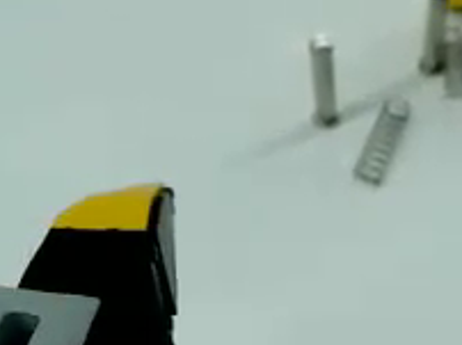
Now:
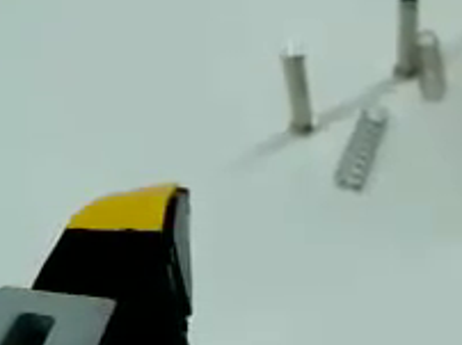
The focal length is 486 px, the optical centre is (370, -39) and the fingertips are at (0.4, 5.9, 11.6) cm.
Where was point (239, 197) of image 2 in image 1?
[255, 188]
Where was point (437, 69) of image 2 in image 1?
out of view
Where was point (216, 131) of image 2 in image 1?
[230, 123]
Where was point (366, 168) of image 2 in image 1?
[385, 162]
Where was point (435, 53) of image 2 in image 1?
[461, 50]
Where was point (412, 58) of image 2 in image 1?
[438, 54]
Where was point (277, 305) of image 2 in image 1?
[291, 298]
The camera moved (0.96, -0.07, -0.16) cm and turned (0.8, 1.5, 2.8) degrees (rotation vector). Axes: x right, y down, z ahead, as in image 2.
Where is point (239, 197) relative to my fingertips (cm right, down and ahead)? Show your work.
Match in image 1: (255, 188)
Lens distortion: too large to triangulate
Depth ≈ 22.5 cm
Right of the camera ≈ -6.9 cm
Down from the camera ≈ 12.3 cm
Offset = (right, down, depth) - fingertips = (-6.9, 12.3, 22.5) - (0.4, 5.9, 11.6) = (-7.3, 6.4, 10.9) cm
Would closing now pinch that exact spot? no
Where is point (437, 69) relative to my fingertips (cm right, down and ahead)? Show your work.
Match in image 1: out of view, so can't triangulate
Depth ≈ 29.9 cm
Right of the camera ≈ 4.2 cm
Down from the camera ≈ 6.8 cm
Offset = (right, down, depth) - fingertips = (4.2, 6.8, 29.9) - (0.4, 5.9, 11.6) = (3.8, 0.9, 18.3) cm
Would closing now pinch that exact spot? no
